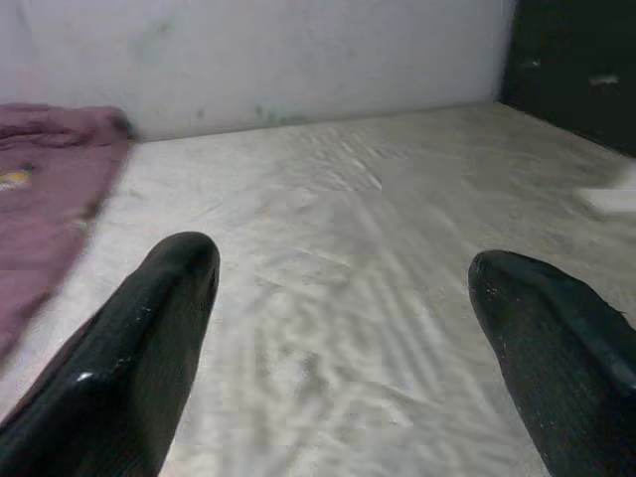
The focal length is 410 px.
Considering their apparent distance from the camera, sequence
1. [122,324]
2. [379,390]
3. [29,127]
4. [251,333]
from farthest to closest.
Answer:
1. [29,127]
2. [251,333]
3. [379,390]
4. [122,324]

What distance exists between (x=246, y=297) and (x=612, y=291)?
0.56 metres

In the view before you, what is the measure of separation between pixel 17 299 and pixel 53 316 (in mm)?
61

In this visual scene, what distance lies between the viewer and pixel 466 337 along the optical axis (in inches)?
21.43

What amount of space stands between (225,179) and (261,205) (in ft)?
0.58

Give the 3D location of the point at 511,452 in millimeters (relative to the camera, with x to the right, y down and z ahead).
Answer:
(197, 220, 414)

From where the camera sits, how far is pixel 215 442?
1.438ft

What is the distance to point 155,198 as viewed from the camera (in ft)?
3.04

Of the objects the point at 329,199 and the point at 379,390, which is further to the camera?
the point at 329,199

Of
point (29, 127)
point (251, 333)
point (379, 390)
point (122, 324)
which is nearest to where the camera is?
point (122, 324)

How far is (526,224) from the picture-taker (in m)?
0.78

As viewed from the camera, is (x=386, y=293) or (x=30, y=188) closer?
(x=386, y=293)

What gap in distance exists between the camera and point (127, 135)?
120.0 centimetres

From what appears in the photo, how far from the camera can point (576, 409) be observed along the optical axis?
0.07 m

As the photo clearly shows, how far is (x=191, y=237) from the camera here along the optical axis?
3.89 inches

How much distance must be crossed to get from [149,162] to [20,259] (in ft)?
1.57

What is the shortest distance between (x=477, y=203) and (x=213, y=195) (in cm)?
58.2

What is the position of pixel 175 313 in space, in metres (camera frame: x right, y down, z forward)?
(-0.027, 0.014, 0.074)

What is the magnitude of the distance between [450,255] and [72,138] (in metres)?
1.05

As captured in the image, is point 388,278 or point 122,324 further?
point 388,278

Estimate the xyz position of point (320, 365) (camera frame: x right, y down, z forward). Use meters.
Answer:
(0.001, 0.162, 0.517)

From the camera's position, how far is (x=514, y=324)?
0.08m

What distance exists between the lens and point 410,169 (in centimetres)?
100.1
